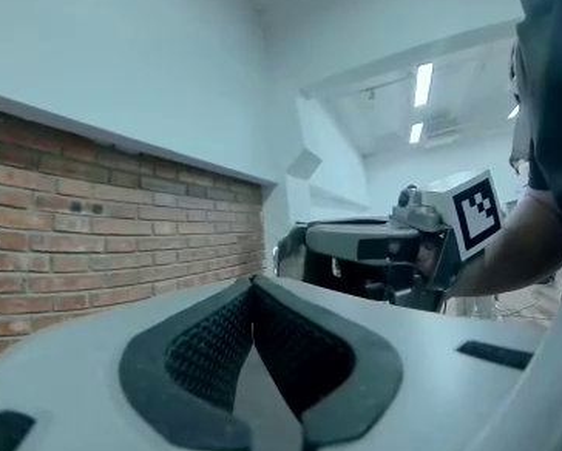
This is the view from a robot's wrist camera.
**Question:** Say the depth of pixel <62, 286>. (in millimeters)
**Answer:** 510 mm.

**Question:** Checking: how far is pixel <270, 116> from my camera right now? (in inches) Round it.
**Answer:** The camera is 59 in from pixel <270, 116>.

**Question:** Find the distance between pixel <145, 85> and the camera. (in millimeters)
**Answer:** Approximately 622 mm.

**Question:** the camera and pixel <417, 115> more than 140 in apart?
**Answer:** yes

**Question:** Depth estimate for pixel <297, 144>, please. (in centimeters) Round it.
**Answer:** Roughly 142 cm.

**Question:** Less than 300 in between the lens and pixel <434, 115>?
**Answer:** yes

